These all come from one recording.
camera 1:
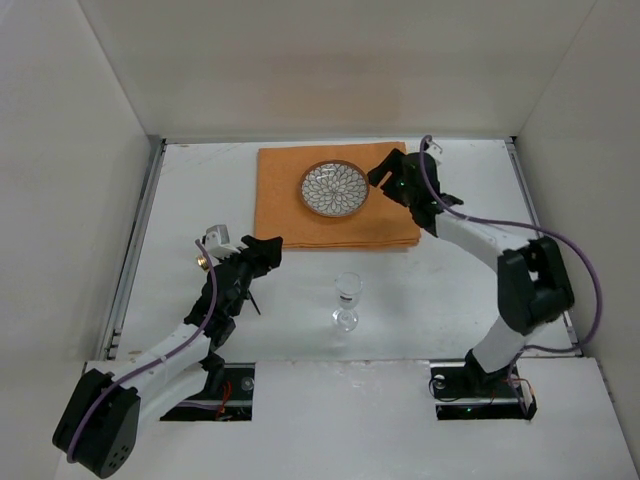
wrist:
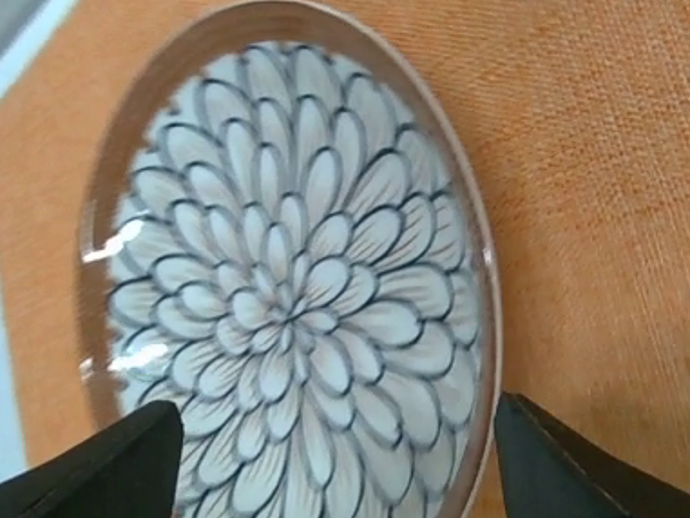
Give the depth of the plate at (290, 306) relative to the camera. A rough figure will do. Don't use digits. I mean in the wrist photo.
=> Twenty-six centimetres.
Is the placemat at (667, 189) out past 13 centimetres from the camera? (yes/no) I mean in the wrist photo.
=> Yes.
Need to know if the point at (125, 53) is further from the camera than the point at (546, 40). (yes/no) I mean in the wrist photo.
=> Yes.
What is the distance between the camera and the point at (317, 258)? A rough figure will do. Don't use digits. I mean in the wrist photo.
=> Twenty-five centimetres.
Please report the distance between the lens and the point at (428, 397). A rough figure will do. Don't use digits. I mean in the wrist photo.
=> Twenty-one centimetres.
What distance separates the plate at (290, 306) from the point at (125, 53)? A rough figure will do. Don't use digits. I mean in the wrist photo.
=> Fifteen centimetres.
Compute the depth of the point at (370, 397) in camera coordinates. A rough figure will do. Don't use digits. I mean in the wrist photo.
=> Twenty-three centimetres.
